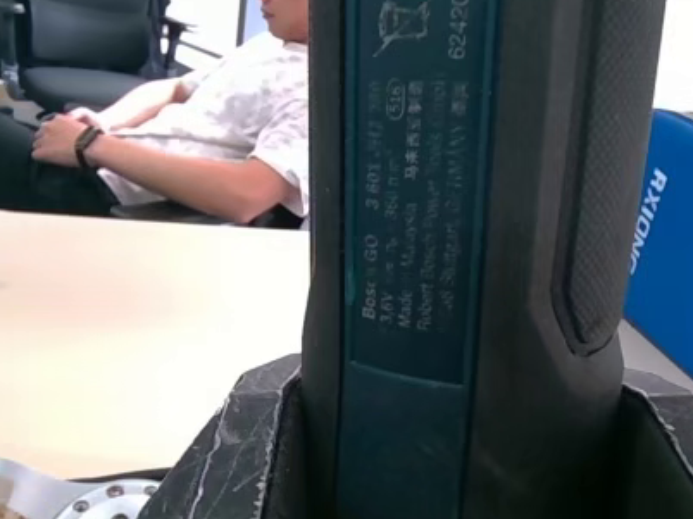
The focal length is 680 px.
Q: Which of point 288,456 and point 223,175 is at the front, depth-wise?
A: point 288,456
Q: In the actual world, point 645,392 is how far from point 576,154?
A: 3.1 cm
Q: Give the depth of point 605,235 relative to the camera.
A: 6.2 cm
Q: So how far is point 288,456 from point 223,175?
A: 96.6 cm
Q: Point 645,392 is how far from the camera?
A: 7.3 cm
Q: What is the distance between the camera and point 624,254?
A: 6.5 cm
Q: distance from point 611,506 to point 605,235?
A: 3.6 cm
Q: Checking: how far is point 611,506 from my camera right now?
A: 7.7 cm
